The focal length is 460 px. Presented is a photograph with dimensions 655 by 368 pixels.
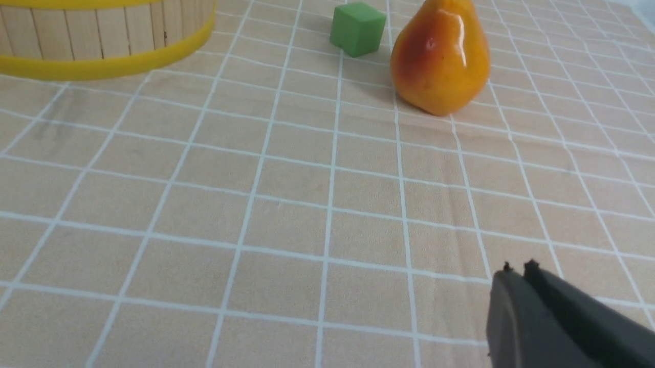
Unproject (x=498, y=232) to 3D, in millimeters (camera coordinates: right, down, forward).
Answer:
(104, 26, 302)

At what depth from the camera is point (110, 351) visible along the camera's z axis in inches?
8.05

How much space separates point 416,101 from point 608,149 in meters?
0.172

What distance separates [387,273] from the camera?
0.859 feet

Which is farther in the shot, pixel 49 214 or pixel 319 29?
pixel 319 29

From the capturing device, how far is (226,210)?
274mm

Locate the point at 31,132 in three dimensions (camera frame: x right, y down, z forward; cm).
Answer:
(-19.1, -3.8, 29.1)

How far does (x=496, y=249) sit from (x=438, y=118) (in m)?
0.138

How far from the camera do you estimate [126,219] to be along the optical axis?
0.257m

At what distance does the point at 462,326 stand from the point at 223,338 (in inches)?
4.83

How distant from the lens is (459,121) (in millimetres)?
389

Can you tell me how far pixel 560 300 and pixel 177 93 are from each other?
31.6 cm

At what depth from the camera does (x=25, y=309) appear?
211 millimetres

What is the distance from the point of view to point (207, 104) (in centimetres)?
34.4

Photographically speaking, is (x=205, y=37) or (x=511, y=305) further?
(x=205, y=37)

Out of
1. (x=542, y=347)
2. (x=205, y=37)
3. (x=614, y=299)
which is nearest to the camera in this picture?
(x=542, y=347)

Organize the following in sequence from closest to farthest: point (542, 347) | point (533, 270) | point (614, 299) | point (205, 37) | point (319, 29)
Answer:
point (542, 347)
point (533, 270)
point (614, 299)
point (205, 37)
point (319, 29)

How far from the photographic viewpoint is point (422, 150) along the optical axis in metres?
0.352

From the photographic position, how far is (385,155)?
33.9cm

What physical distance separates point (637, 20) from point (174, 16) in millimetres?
651

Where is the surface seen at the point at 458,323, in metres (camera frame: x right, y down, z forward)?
(0.064, 0.069, 0.247)

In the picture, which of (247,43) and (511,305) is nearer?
(511,305)

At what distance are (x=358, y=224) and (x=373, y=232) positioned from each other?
0.035ft
